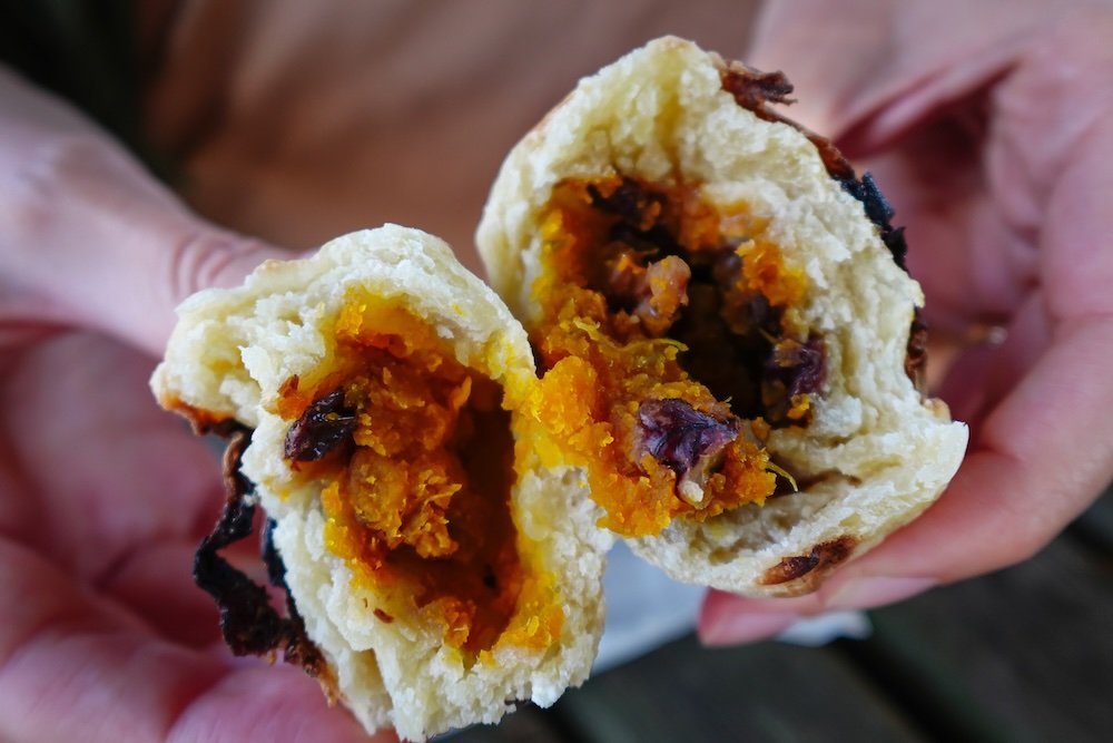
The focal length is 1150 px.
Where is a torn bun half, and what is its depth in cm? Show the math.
Position in the image: (718, 323)
Endpoints: (593, 78), (838, 564)
Size in the image = sqrt((838 - 593)^2 + (564 - 78)^2) = 544 px
Real size: about 7.0 cm
Distance from the camera = focal length * real size / size in the image = 1150 * 7.0 / 544 = 14.8 cm
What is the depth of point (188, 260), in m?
0.165
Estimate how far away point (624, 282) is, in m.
0.152
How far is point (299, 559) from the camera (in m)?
0.140
